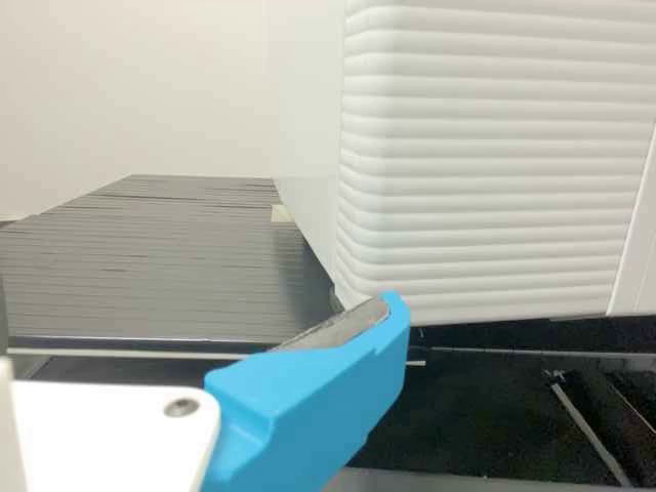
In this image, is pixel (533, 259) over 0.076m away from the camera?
Yep

